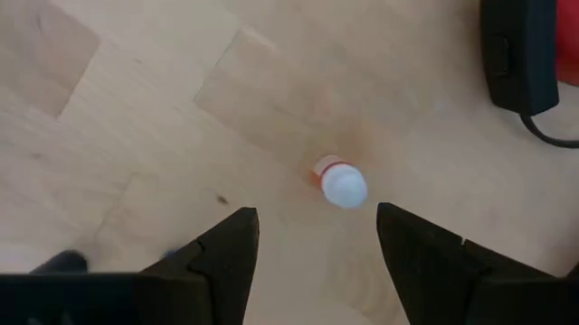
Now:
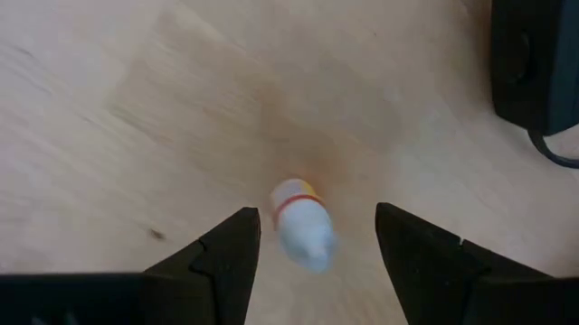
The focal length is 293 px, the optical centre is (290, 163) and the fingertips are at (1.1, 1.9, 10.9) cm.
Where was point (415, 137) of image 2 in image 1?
[427, 124]
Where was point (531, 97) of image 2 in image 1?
[516, 87]
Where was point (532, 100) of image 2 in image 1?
[517, 89]
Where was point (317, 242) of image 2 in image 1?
[352, 198]
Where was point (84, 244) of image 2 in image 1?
[166, 207]
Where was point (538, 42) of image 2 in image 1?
[515, 42]
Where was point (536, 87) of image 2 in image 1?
[518, 76]
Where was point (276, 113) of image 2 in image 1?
[317, 105]
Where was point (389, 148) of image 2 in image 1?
[406, 132]
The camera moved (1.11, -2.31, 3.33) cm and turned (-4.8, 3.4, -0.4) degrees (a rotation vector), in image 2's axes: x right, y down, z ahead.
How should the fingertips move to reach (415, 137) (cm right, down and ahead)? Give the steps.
In image 1: (427, 124)
Lens distortion: small
With the camera's turn undone = (427, 124) rotated by (4.8, -3.4, 0.4) degrees = (408, 101)
Parallax in y = 101 - 137 = -36 px
Pixels from centre = 101 - 163 = -62 px
Depth = (focal length * move down - pixels from centre * move ahead) / parallax = (293 * (-2.31) - (-62) * 3.33) / (-36) = (-676.83 - (-206.46)) / (-36) = -470.37 / (-36) = 13.1 cm
Right of the camera = (x - centre x) * depth / focal length = (415 - 290) * 13.1 / 293 = 5.6 cm
Down from the camera = (y - centre y) * depth / focal length = (137 - 163) * 13.1 / 293 = -1.2 cm
Offset = (right, down, depth) - fingertips = (5.6, -1.2, 13.1) - (1.1, 1.9, 10.9) = (4.5, -3.1, 2.2) cm
Between the fingers? no
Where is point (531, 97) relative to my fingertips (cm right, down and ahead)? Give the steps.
In image 1: (516, 87)
Lens distortion: small
With the camera's turn undone = (516, 87) rotated by (4.8, -3.4, 0.4) degrees = (495, 66)
Parallax in x = 495 - 531 = -36 px
Pixels from centre = 495 - 290 = 205 px
Depth = (focal length * move right - pixels from centre * move ahead) / parallax = (293 * 1.11 - 205 * 3.33) / (-36) = (325.23 - 682.65) / (-36) = -357.42 / (-36) = 9.9 cm
Right of the camera = (x - centre x) * depth / focal length = (531 - 290) * 9.9 / 293 = 8.1 cm
Down from the camera = (y - centre y) * depth / focal length = (97 - 163) * 9.9 / 293 = -2.2 cm
Offset = (right, down, depth) - fingertips = (8.1, -2.2, 9.9) - (1.1, 1.9, 10.9) = (7.0, -4.1, -1.0) cm
Between the fingers? no
